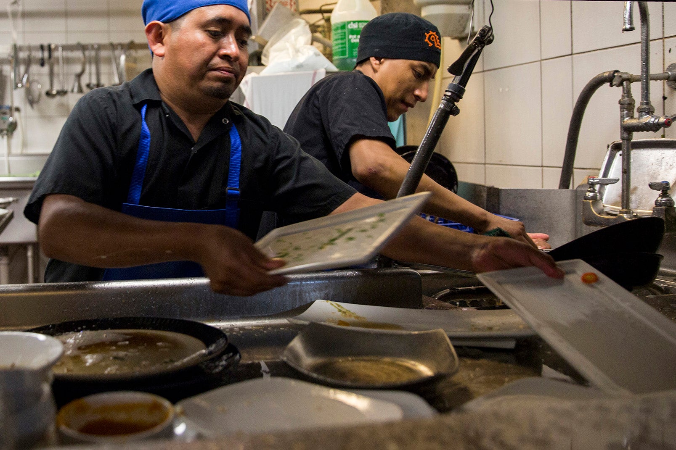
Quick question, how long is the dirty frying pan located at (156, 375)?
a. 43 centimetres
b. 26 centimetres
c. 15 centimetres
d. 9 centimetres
b.
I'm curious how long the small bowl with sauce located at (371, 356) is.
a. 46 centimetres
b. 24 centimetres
b.
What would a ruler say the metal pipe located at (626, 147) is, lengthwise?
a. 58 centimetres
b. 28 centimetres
b.
